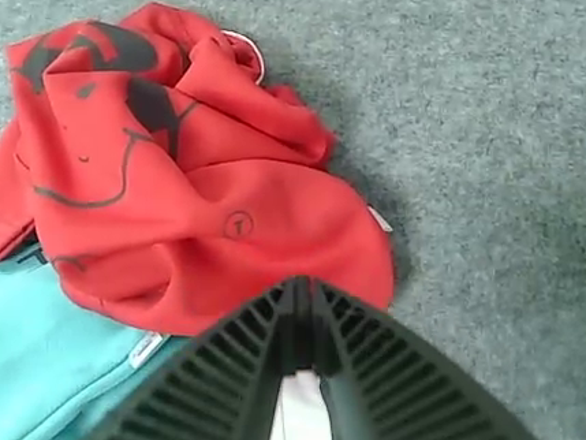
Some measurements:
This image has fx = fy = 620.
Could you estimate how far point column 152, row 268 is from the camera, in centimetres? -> Roughly 22.9 centimetres
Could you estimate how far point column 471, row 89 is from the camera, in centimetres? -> Roughly 29.7 centimetres
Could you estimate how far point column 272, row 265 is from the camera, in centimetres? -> Roughly 24.1 centimetres
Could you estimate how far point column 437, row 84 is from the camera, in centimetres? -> Roughly 30.2 centimetres
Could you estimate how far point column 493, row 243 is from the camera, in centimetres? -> Roughly 27.4 centimetres
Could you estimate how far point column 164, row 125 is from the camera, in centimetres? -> Roughly 24.9 centimetres
